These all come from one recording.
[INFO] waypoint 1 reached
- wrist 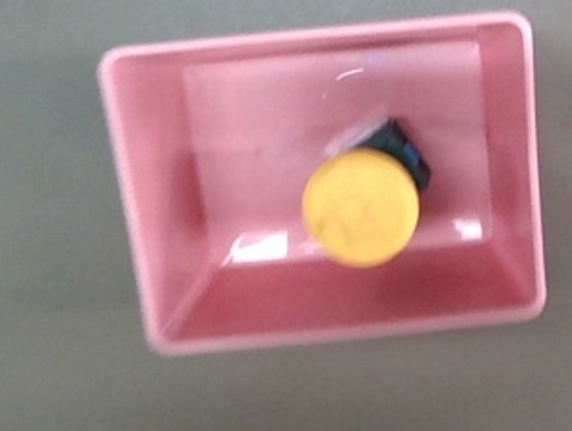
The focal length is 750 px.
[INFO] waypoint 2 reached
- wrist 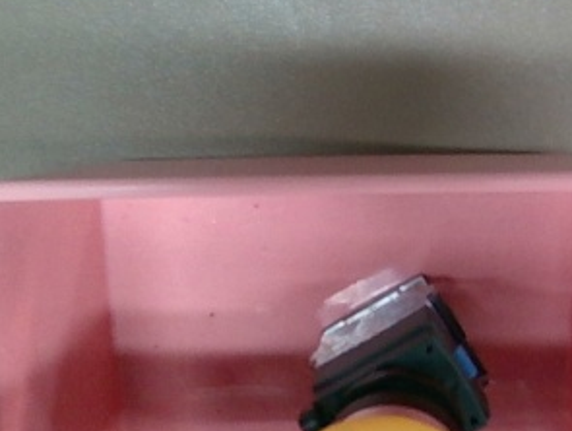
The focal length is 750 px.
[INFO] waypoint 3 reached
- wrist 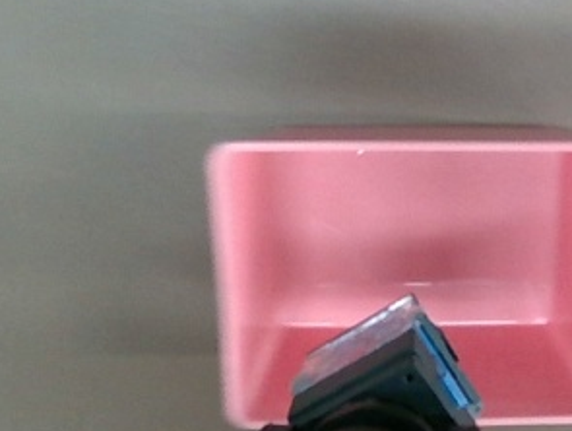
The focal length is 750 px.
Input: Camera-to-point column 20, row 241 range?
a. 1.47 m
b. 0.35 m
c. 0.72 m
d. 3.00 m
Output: b. 0.35 m
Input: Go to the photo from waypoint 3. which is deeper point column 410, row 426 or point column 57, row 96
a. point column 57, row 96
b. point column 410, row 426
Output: a. point column 57, row 96
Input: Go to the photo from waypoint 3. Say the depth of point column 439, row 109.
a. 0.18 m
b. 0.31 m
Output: b. 0.31 m
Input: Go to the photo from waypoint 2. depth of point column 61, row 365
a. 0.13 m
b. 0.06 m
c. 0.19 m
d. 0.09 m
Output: c. 0.19 m
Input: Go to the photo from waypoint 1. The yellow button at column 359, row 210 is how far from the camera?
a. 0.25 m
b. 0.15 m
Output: a. 0.25 m
